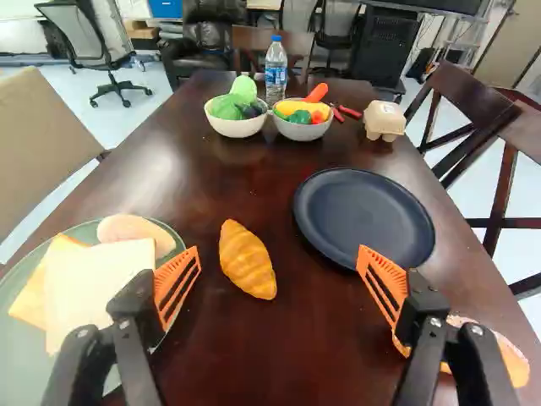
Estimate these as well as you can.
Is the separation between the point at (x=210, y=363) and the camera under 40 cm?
Yes.
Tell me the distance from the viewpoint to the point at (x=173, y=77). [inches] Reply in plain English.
The z-distance from the camera to the point at (x=173, y=77) is 81.2 in.
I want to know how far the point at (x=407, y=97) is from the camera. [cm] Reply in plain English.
The range from the camera to the point at (x=407, y=97) is 296.2 cm.
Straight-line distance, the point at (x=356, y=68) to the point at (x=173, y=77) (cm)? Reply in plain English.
The vector from the point at (x=356, y=68) to the point at (x=173, y=77) has a length of 237.7 cm.
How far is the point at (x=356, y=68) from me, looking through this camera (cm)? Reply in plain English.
The point at (x=356, y=68) has a depth from the camera of 279.4 cm.
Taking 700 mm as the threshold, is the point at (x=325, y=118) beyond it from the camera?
No.
